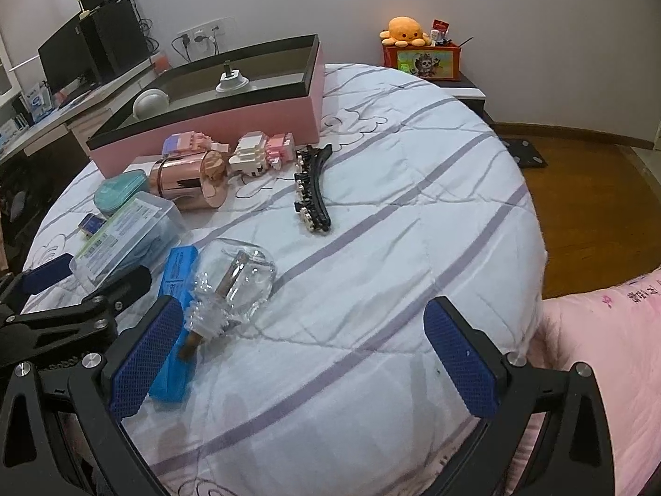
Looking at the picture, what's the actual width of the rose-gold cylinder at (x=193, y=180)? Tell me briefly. Edge to edge, the rose-gold cylinder at (x=193, y=180) spans 4.2 cm.
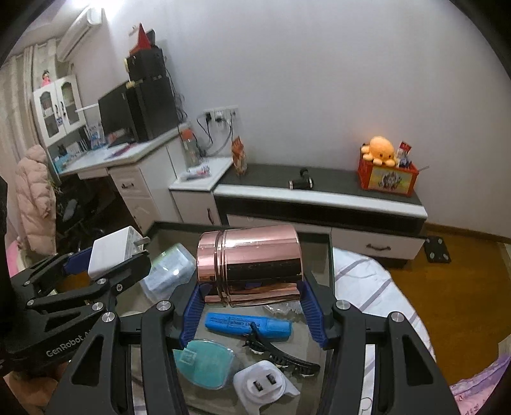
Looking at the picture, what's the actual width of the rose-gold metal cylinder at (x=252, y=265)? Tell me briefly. Edge to edge, the rose-gold metal cylinder at (x=252, y=265) spans 5.3 cm.
